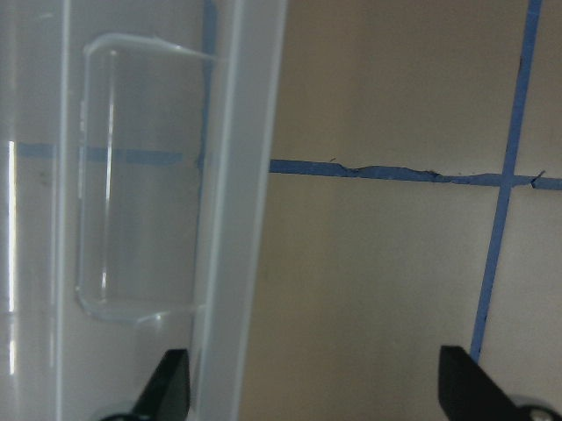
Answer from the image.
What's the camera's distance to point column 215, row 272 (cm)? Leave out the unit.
32.2

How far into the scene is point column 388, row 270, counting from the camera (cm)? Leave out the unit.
33.6

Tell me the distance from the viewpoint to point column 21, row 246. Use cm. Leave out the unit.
30.3

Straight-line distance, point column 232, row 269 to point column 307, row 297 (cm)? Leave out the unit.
6.6

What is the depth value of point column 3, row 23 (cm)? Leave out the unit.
27.3

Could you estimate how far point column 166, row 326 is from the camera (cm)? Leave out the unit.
32.7

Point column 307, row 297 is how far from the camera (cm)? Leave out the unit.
33.4

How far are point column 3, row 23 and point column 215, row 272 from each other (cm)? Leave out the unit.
22.8

